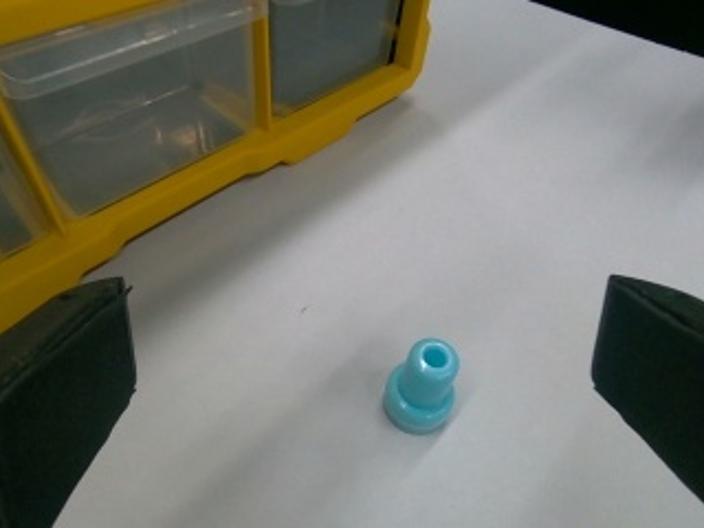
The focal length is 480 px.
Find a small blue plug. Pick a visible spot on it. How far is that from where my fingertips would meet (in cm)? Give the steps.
Where the fingertips would meet: pixel (353, 295), depth ~ 11.4 cm
Small blue plug: pixel (421, 390), depth ~ 16.8 cm
Ahead = object depth - fingertip depth = 16.8 - 11.4 = 5.4 cm
Right of the fingertips ~ 2.9 cm
Down from the fingertips ~ 3.7 cm
Straight-line distance = sqrt(ahead**2 + right**2 + down**2) = sqrt(5.4**2 + 2.9**2 + 3.7**2) = 7.2 cm
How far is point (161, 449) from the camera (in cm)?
17.6
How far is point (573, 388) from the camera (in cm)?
20.0
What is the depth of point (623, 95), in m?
0.361
